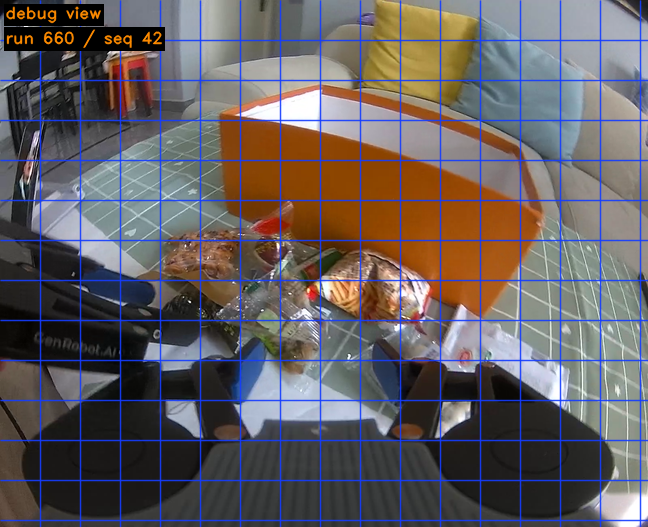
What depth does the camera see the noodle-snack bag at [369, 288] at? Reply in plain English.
The depth is 21.1 centimeters.
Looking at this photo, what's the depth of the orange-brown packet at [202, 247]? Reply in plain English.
The orange-brown packet at [202, 247] sits about 25.1 centimeters away.
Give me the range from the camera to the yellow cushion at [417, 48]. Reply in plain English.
Roughly 81.7 centimeters.
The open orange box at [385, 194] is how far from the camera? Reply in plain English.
About 22.4 centimeters.
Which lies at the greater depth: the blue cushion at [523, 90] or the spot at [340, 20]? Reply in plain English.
The spot at [340, 20] is the farther one.
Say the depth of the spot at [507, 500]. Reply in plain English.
3.3 centimeters from the camera.
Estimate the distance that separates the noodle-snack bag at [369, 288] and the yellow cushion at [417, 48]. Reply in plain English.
Approximately 105.4 centimeters.
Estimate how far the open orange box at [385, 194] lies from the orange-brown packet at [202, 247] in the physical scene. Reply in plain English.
Just about 15.9 centimeters.
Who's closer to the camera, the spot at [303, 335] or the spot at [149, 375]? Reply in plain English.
The nearer one is the spot at [149, 375].
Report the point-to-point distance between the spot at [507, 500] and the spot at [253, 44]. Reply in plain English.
Close to 309.6 centimeters.
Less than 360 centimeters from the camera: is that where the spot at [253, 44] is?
Yes.
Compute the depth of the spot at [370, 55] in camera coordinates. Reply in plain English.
Roughly 91.2 centimeters from the viewpoint.
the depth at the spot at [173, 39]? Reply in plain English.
Maybe 152.7 centimeters.
